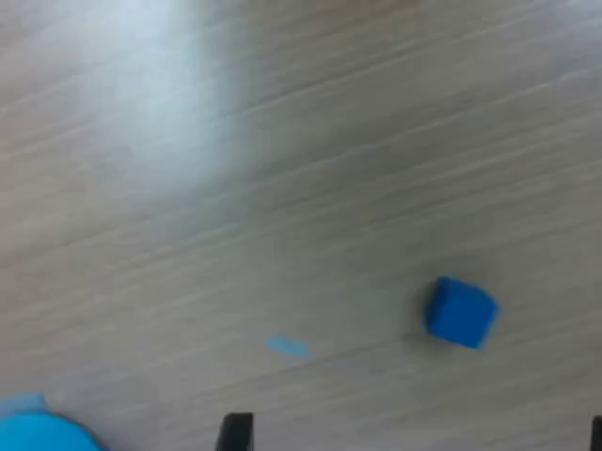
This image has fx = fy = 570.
> Estimate the distance between the camera and the spot at (266, 156). Answer in millimetres.
about 300 mm
> What's the camera depth reading for the spot at (428, 315) in millimetres?
about 303 mm
> need distance the spot at (427, 326) to the spot at (184, 287)
Answer in millimetres.
about 131 mm
